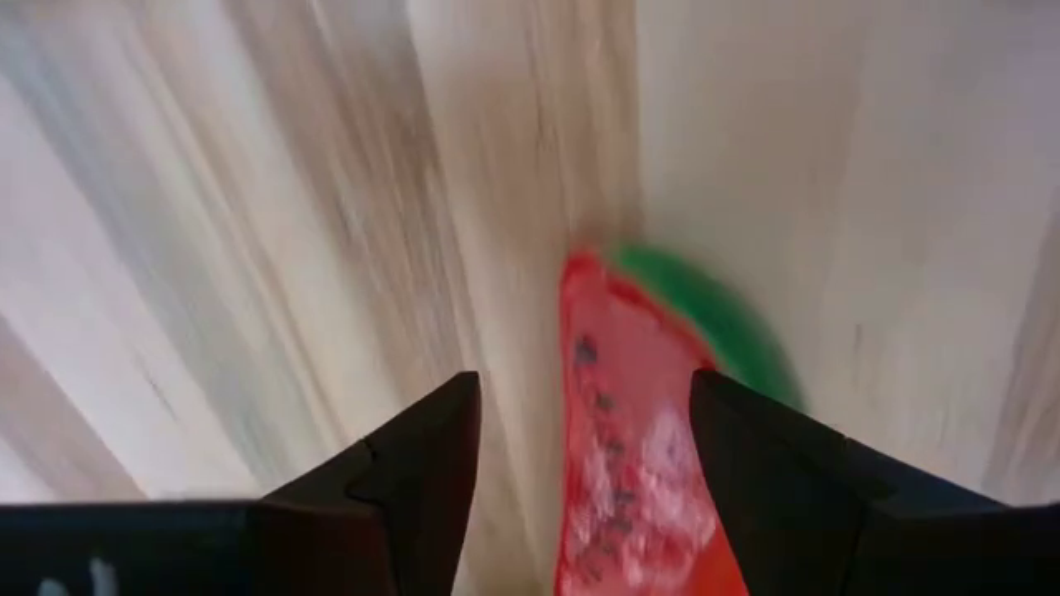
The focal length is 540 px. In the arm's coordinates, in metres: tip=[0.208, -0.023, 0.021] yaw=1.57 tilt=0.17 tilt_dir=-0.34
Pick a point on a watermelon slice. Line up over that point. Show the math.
Watermelon slice: at (653, 322)
Going straight down, the gripper lands at: (582, 328)
Error right in the image ≈ 0.017 m
Error up in the image ≈ 0.003 m
Image right, in the arm's axes = (cos(yaw), sin(yaw)) = (cos(1.57), sin(1.57)) = (0.001, 1.000)
Image up, in the arm's axes = (-sin(yaw), cos(yaw)) = (-1.000, 0.001)
Move = error right * image right + error up * image up = 0.017 * (0.001, 1.000) + 0.003 * (-1.000, 0.001) = (-0.003, 0.017) m
Goal = tip + move = (0.208, -0.023) + (-0.003, 0.017) = (0.205, -0.006) m
Distance to move = sqrt((-0.003)^2 + 0.017^2) = 0.017 m
Lined up already (within 0.02 m)? 0.017 < 0.02, so yes
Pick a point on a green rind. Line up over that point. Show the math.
Green rind: at (746, 348)
Going straight down, the gripper lands at: (582, 328)
Error right in the image ≈ 0.043 m
Error up in the image ≈ -0.009 m
Image right, in the arm's axes = (cos(yaw), sin(yaw)) = (cos(1.57), sin(1.57)) = (0.001, 1.000)
Image up, in the arm's axes = (-sin(yaw), cos(yaw)) = (-1.000, 0.001)
Move = error right * image right + error up * image up = 0.043 * (0.001, 1.000) + (-0.009) * (-1.000, 0.001) = (0.009, 0.043) m
Goal = tip + move = (0.208, -0.023) + (0.009, 0.043) = (0.217, 0.020) m
Distance to move = sqrt(0.009^2 + 0.043^2) = 0.044 m
Lined up already (within 0.02 m)? 0.044 >= 0.02, so no
